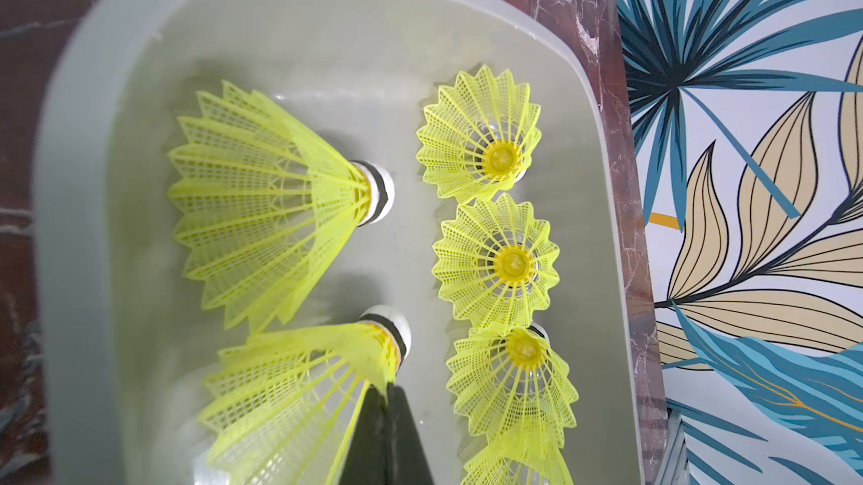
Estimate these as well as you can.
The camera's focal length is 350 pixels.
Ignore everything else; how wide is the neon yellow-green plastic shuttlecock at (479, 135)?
I'd estimate 5.8 centimeters.
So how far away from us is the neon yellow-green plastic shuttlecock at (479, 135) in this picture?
Its depth is about 19.3 centimeters.
